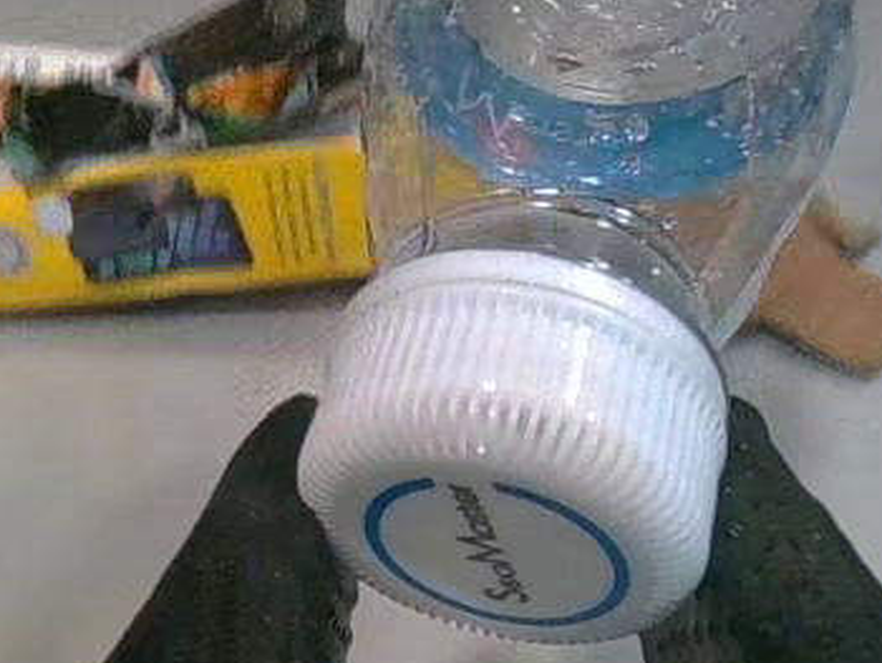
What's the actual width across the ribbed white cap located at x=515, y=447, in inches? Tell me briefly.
It's about 1.1 inches across.
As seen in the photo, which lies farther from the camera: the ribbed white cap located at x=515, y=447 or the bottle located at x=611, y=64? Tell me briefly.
The bottle, by depth.
